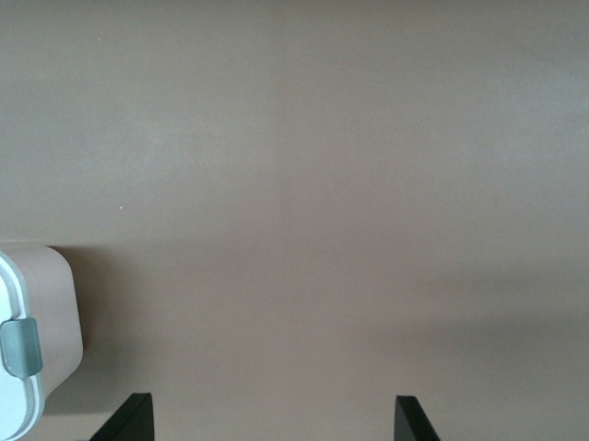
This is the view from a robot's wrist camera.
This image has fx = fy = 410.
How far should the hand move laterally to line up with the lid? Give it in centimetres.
It's 31.4 cm left.
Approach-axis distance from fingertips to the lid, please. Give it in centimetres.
27.2 cm or so.
